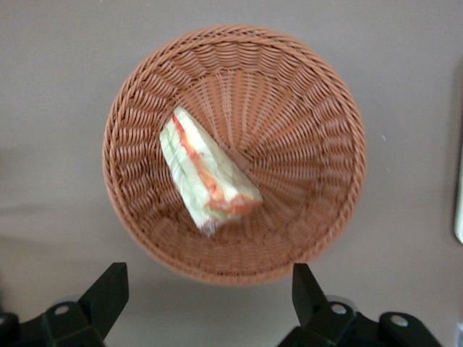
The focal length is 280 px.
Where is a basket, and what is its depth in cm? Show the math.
Location: (275, 106)
Edge pixels: (123, 222), (346, 88)
Span in pixels = √((346 − 123)² + (222 − 88)²) = 260 px
Real span ≈ 28.9 cm
Depth = focal length × real span / span in pixels = 280 × 28.9 / 260 = 31.1 cm
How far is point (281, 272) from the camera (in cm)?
33.8
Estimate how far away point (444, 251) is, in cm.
39.3
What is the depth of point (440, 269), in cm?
40.1
